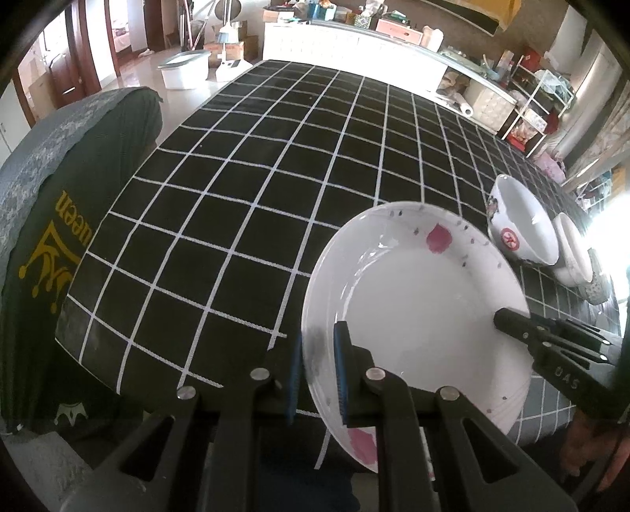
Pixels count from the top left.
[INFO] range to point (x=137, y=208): 17.7 cm
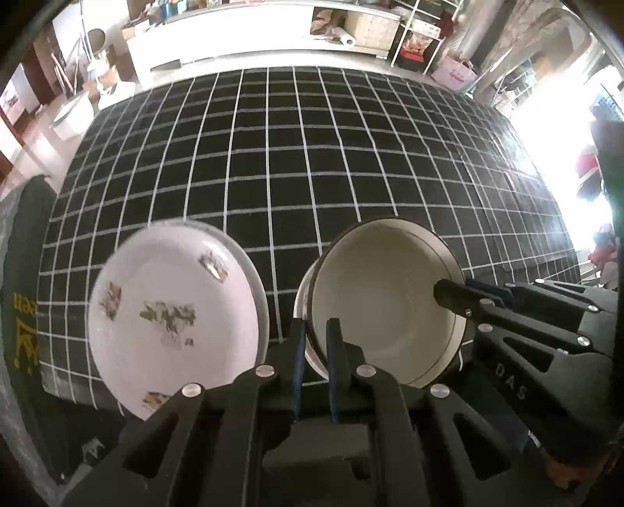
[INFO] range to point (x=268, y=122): 30.3 cm
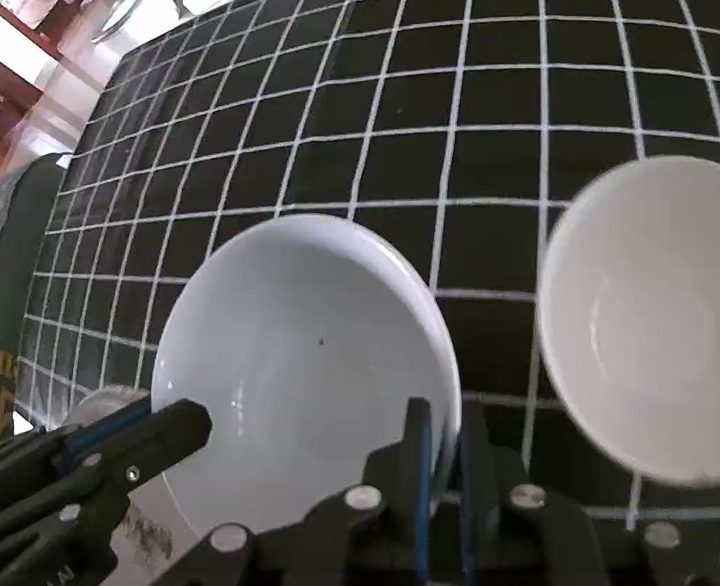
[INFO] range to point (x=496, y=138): 21.7 cm
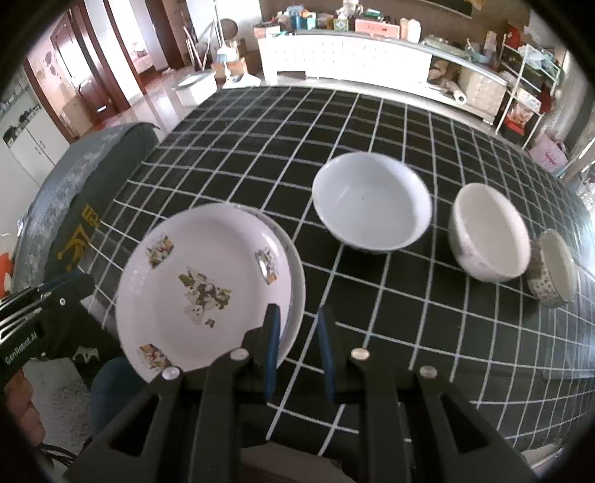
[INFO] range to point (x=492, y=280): 16.6 cm
